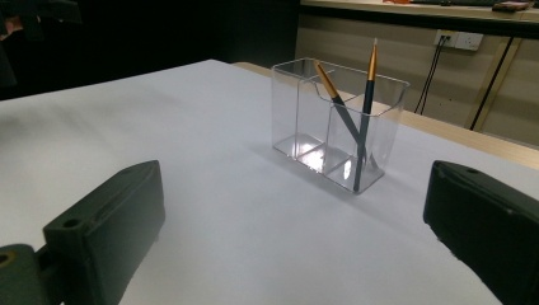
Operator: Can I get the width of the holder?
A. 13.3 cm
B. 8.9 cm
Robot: A
